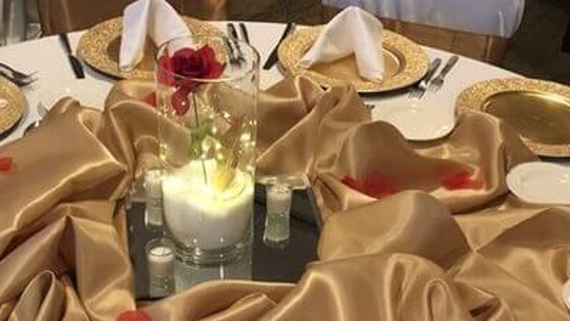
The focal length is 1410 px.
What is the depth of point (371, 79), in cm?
227.9
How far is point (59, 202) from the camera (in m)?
1.803
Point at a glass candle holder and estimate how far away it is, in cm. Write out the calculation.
Location: (208, 144)
Endpoints: (205, 37), (211, 264)
Span in the image = √((211 − 205)² + (264 − 37)²) = 227 px
Physical span ≈ 29.2 cm
Depth = focal length × physical span ÷ span in the image = 1410 × 29.2 ÷ 227 = 181.4 cm
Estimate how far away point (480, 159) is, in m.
2.020
